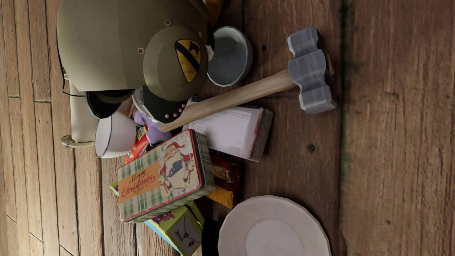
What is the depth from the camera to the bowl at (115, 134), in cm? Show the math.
Opposite edges: (116, 111), (116, 157)
Physical span parallel to the image plane ≈ 10.8 cm
Span in the image = 157 − 111 = 46 px
Focal length ≈ 330 px
Depth = focal length × physical span / span in the image = 330 × 10.8 / 46 = 77.5 cm
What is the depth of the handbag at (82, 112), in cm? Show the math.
Opposite edges: (66, 72), (64, 146)
Physical span parallel to the image plane ≈ 18.7 cm
Span in the image = √((66 − 64)² + (146 − 72)²) = 74 px
Depth = focal length × physical span / span in the image = 330 × 18.7 / 74 = 83.4 cm
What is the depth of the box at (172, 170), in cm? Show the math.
Opposite edges: (119, 197), (210, 158)
Physical span parallel to the image plane ≈ 18.2 cm
Span in the image = √((210 − 119)² + (197 − 158)²) = 99 px
Depth = focal length × physical span / span in the image = 330 × 18.2 / 99 = 60.7 cm
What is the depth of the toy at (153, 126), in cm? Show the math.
Opposite edges: (134, 113), (170, 137)
Physical span parallel to the image plane ≈ 9.6 cm
Span in the image = √((170 − 134)² + (137 − 113)²) = 43 px
Depth = focal length × physical span / span in the image = 330 × 9.6 / 43 = 73.7 cm
